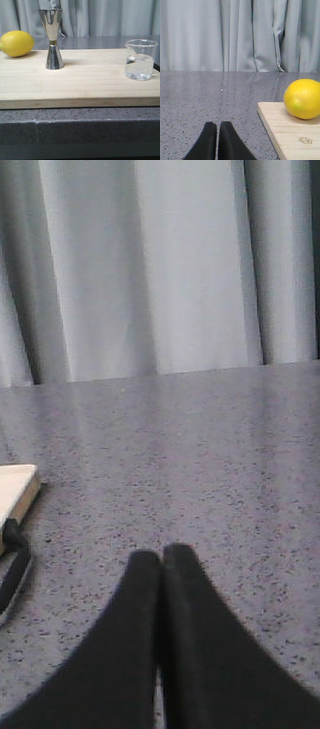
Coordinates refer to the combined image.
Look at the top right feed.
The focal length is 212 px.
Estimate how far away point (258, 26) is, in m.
0.707
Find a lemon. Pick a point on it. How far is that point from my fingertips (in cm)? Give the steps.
Where the fingertips would meet: at (217, 136), depth ≈ 11.6 cm
Lemon: at (305, 99), depth ≈ 33.0 cm
Forward = object depth − fingertip depth = 33.0 − 11.6 = 21.4 cm
Right of the fingertips ≈ 13.5 cm
Down from the fingertips ≈ 0.2 cm
Straight-line distance = √(forward² + right² + down²) = √(21.4² + 13.5² + 0.2²) = 25.3 cm
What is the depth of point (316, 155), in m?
0.265
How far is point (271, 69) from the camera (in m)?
0.752
